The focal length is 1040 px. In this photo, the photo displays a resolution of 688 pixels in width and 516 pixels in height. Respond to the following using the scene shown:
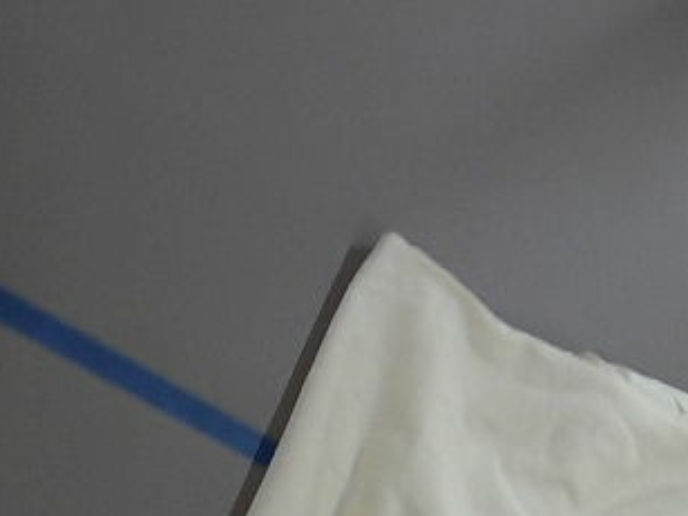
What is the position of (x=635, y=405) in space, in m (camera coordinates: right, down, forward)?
(0.117, 0.059, 0.412)

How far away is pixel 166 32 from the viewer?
0.35m

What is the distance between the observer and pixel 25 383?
30.0 centimetres

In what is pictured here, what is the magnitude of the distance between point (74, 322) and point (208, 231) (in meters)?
0.06

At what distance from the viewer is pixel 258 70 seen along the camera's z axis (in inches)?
14.51

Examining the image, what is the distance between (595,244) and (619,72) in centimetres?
8.4

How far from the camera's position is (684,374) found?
43.8 cm

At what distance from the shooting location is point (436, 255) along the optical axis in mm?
386

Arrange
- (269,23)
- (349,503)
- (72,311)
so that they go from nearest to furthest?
(72,311) < (349,503) < (269,23)

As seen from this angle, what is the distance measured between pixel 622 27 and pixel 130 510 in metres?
0.31

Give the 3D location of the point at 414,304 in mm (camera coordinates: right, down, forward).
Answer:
(25, 17, 372)

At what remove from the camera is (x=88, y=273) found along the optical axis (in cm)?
31.8

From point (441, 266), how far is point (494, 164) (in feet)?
0.18

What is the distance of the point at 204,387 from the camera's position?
1.073 ft

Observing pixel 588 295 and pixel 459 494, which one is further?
pixel 588 295

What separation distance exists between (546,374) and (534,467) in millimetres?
37

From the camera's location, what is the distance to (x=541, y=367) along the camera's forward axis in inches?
15.44

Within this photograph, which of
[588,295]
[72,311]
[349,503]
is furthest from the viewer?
[588,295]

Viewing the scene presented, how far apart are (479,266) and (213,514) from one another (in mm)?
143

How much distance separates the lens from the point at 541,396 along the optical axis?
38.9cm

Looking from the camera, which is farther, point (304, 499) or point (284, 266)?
point (284, 266)

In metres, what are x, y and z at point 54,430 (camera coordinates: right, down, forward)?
(-0.084, 0.050, 0.300)

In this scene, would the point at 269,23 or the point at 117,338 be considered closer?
the point at 117,338
